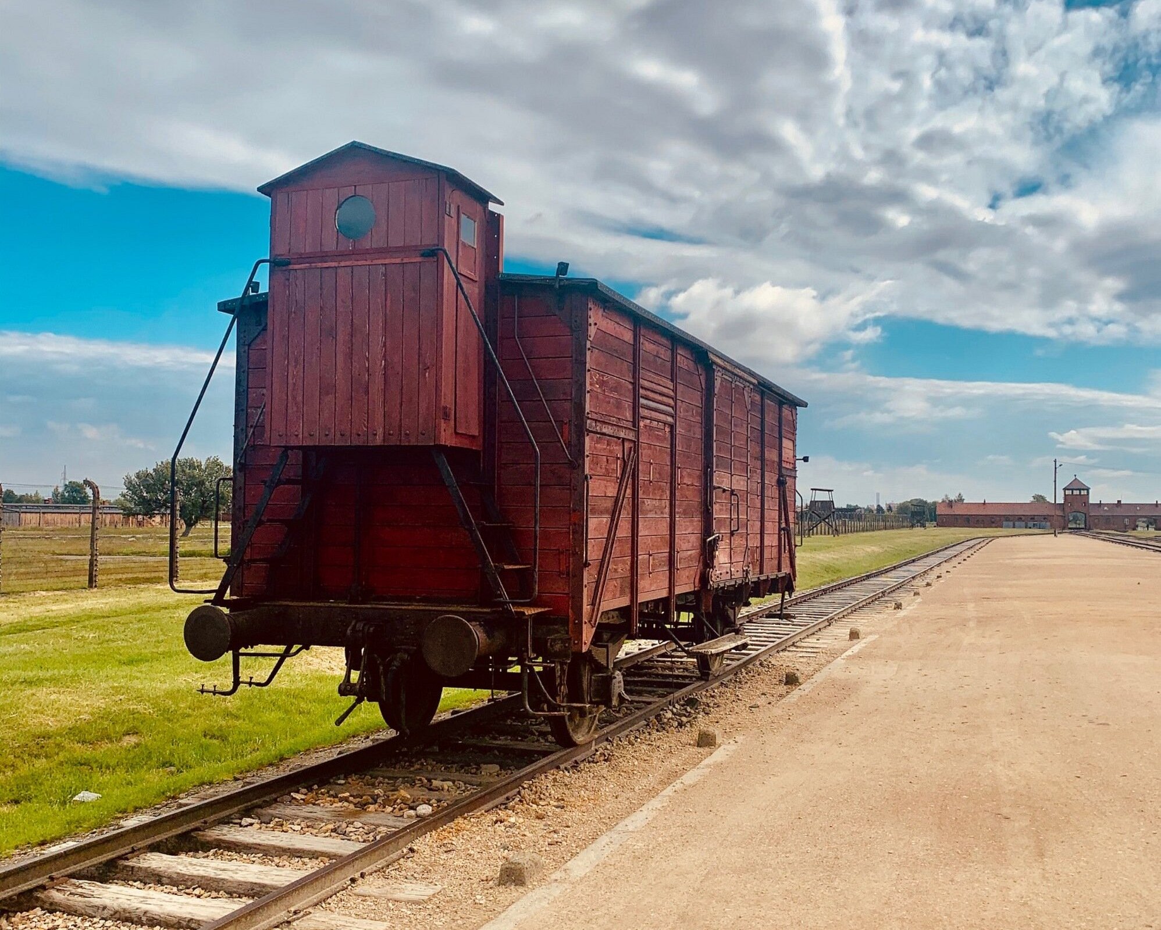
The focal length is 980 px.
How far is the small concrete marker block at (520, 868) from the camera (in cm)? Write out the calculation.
Edges: (499, 869), (543, 869)
True span ~ 23.2 cm
Apparent span = 543 - 499 = 44 px
Distance from the camera = focal length * true span / apparent span = 980 * 23.2 / 44 = 516.7 cm
